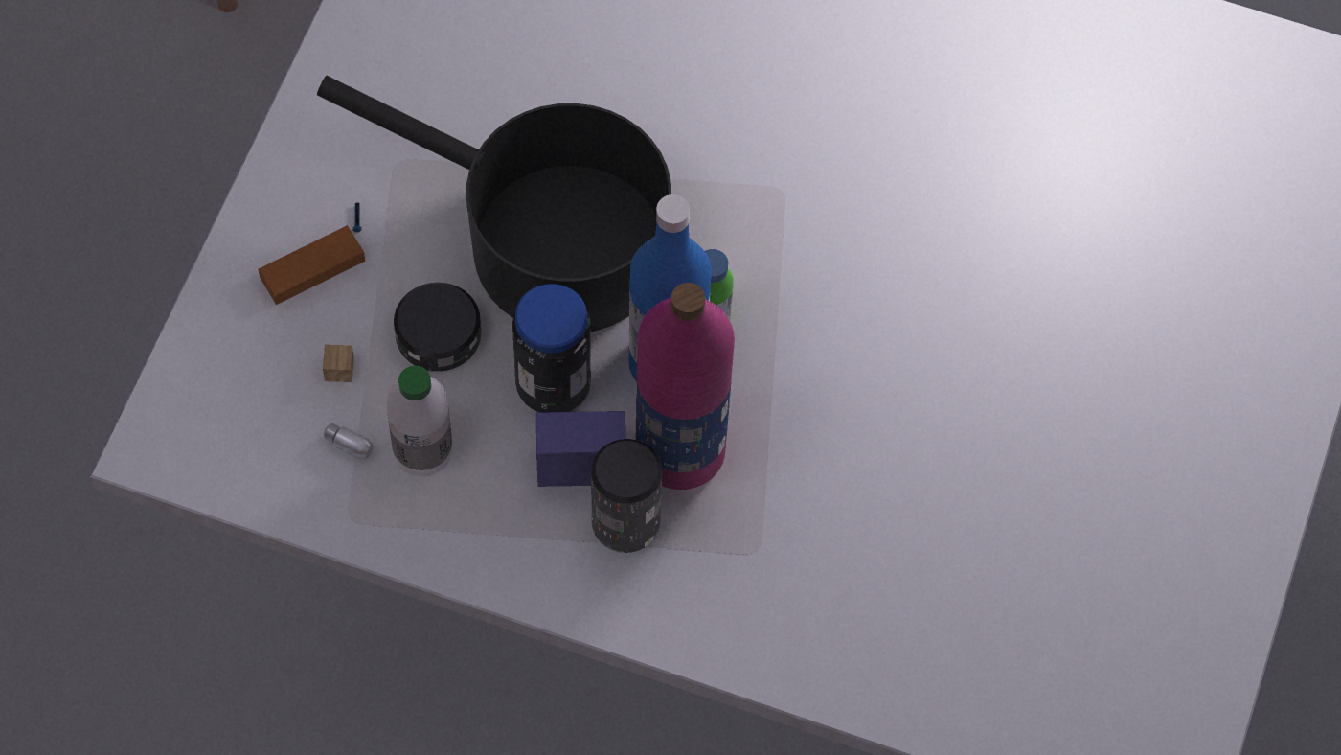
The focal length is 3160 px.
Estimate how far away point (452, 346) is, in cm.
307.9
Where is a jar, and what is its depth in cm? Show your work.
Location: (552, 349)
Edge pixels: (513, 349), (590, 346)
Apparent size = √((590 − 513)² + (349 − 346)²) = 77 px
Real size ≈ 7.3 cm
Distance = focal length × real size ÷ apparent size = 3160 × 7.3 ÷ 77 = 299.6 cm
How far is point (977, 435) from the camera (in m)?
3.086
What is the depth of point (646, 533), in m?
2.991
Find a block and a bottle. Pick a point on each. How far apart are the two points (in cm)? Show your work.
Block: at (311, 264), depth ≈ 313.4 cm
Bottle: at (420, 423), depth ≈ 295.6 cm
Offset in the image plane ≈ 19.6 cm
Depth offset = 313.4 − 295.6 = 17.8 cm
Distance = √(offset in the image plane² + depth offset²) = √(19.6² + 17.8²) = 26.5 cm
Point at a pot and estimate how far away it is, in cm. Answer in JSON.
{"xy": [547, 197], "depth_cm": 319.2}
